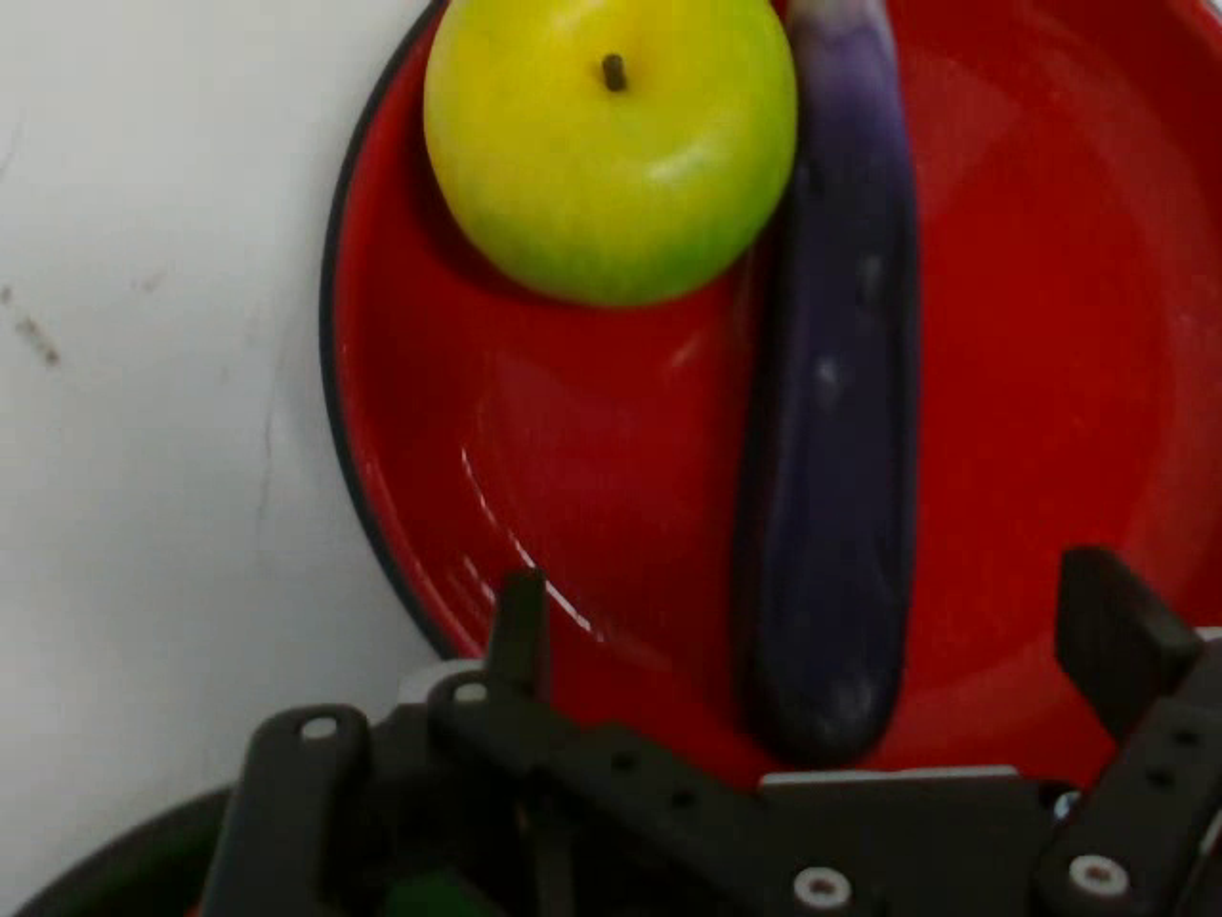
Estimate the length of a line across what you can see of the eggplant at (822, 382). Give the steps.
Physical size ≈ 3.5 cm
Edge pixels: (754, 379), (920, 387)
Size in the image = sqrt((920 - 754)^2 + (387 - 379)^2) = 166 px
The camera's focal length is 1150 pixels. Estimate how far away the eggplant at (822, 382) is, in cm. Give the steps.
Distance = focal length * physical size / size in the image = 1150 * 3.5 / 166 = 24.2 cm
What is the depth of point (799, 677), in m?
0.231
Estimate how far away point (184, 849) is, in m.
0.225
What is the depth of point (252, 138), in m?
0.291
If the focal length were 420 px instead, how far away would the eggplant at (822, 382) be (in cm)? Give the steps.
Distance = focal length * physical size / size in the image = 420 * 3.5 / 166 = 8.9 cm
